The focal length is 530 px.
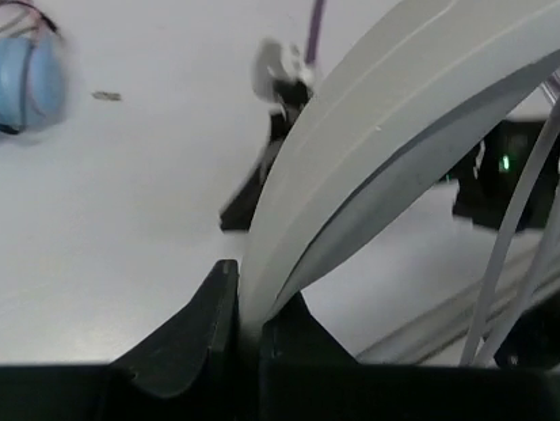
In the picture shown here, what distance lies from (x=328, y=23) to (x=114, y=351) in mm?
485

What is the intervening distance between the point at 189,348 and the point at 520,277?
25.31 inches

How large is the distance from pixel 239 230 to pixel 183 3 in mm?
347

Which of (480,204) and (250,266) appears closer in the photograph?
(250,266)

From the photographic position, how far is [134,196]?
1.896 ft

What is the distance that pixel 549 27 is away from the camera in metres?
0.07

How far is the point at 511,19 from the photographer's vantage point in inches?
2.97

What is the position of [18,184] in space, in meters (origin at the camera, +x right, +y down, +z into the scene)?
(-0.274, -0.028, 0.554)

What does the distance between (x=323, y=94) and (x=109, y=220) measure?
0.50 meters

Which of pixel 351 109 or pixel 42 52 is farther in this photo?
pixel 42 52

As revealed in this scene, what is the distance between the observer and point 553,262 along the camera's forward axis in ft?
2.17

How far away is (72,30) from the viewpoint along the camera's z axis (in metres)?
0.62

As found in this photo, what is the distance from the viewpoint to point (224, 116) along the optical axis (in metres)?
0.63

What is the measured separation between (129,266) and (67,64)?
249mm

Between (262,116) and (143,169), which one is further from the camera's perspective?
(262,116)

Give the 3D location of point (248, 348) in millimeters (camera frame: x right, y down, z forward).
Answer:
(-6, 28, 109)

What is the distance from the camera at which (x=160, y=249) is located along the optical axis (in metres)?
0.57

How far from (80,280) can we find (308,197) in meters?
0.50

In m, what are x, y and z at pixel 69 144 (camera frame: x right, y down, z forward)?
(-0.230, -0.072, 0.580)

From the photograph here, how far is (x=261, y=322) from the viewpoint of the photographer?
100 mm

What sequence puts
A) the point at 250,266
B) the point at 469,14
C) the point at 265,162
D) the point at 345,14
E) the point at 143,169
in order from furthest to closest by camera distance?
1. the point at 345,14
2. the point at 143,169
3. the point at 265,162
4. the point at 250,266
5. the point at 469,14

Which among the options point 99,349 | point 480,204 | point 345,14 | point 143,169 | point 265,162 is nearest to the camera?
point 480,204

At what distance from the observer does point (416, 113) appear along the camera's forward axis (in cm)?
8.1
